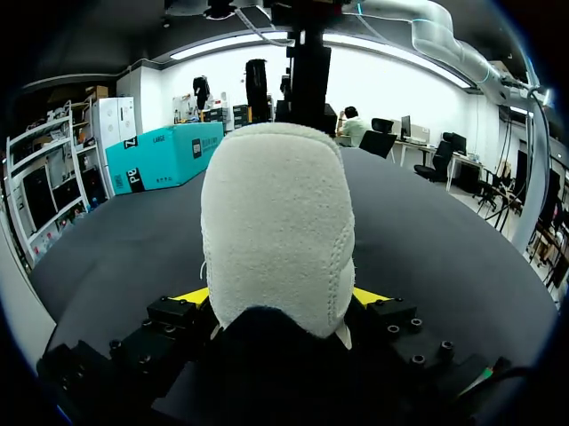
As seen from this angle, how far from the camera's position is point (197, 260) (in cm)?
17.9

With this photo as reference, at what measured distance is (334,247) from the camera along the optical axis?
0.209 ft

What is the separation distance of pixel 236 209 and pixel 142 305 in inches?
5.76

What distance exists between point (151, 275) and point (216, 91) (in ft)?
11.58

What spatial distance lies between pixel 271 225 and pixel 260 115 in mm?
2672

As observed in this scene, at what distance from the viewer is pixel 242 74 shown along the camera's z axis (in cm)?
248.8

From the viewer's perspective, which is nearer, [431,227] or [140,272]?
[140,272]

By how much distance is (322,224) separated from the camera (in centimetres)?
6.3

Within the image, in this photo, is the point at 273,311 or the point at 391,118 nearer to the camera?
the point at 273,311

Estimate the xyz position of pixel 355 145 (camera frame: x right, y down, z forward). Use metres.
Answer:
(0.937, -0.928, 2.175)

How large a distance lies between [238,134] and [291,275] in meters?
0.05

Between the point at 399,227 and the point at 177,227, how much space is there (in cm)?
31.0

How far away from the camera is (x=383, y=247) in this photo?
0.19 metres

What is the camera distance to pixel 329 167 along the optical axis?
62 millimetres

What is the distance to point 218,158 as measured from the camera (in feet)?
0.21

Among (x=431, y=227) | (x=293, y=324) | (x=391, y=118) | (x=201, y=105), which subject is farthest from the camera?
(x=391, y=118)

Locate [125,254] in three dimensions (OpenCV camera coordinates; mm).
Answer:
(-205, 48, 179)

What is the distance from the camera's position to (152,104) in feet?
7.81

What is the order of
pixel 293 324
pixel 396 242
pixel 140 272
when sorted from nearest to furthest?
pixel 293 324 → pixel 140 272 → pixel 396 242

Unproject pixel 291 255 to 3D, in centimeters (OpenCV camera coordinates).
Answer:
(0.3, 1.3, 6.2)

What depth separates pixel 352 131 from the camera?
213.0 centimetres

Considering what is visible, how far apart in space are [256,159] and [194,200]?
1.019 ft
